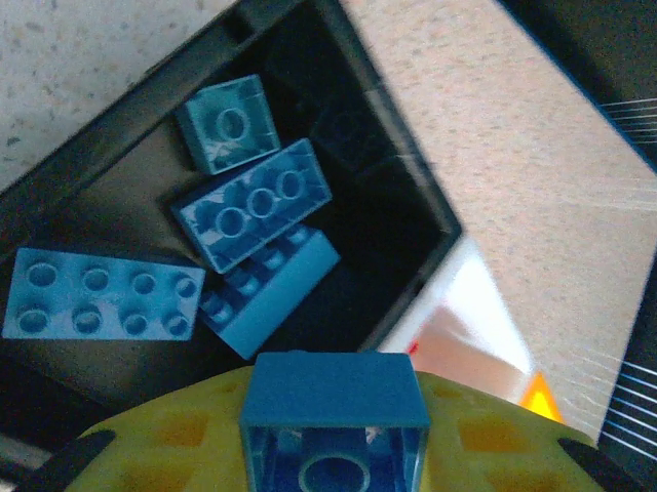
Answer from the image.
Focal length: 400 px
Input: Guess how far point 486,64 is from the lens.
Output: Seen from the camera, point 486,64 lies at a depth of 27.8 centimeters.
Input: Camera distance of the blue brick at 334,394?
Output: By my estimate, the blue brick at 334,394 is 7.0 centimeters from the camera.
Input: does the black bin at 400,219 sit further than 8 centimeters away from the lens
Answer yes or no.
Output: yes
